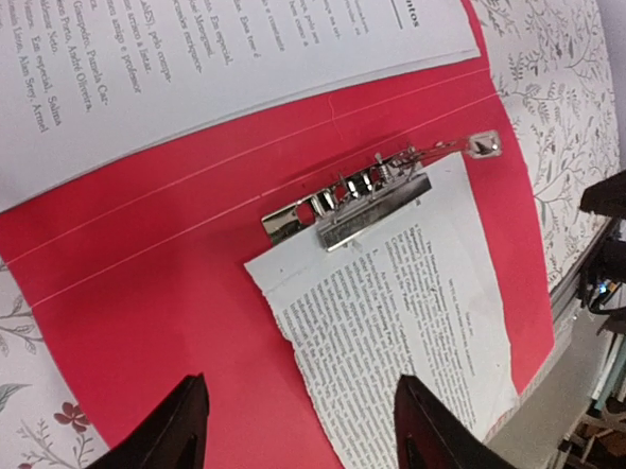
Which way could the folder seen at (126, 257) slide in the image and risk hitting the metal clip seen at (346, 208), left or right?
[a] right
[b] left
Answer: [a] right
Suppose this picture is shown in an ordinary, unmirrored preview. Does the folder appear on the right or left side of the metal clip?
[a] right
[b] left
Answer: [b] left
